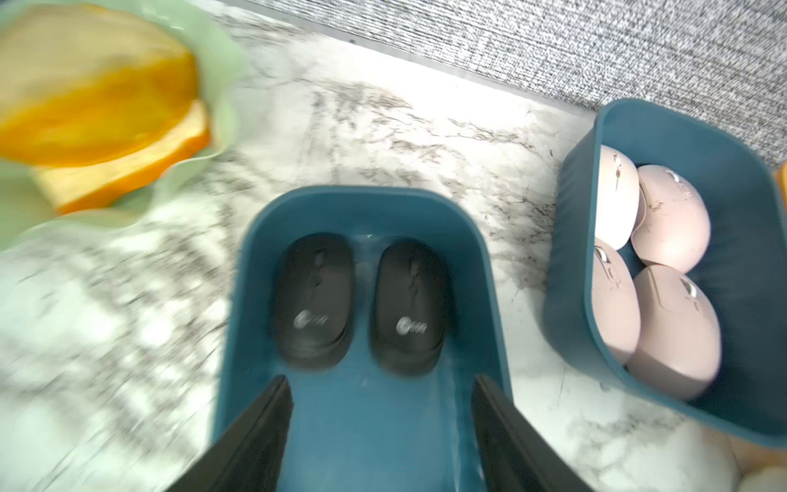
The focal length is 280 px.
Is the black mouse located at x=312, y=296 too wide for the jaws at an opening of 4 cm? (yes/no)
Yes.
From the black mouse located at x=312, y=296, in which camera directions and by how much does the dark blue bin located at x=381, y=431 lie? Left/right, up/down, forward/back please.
4.8 cm right, 9.3 cm down, 0.6 cm forward.
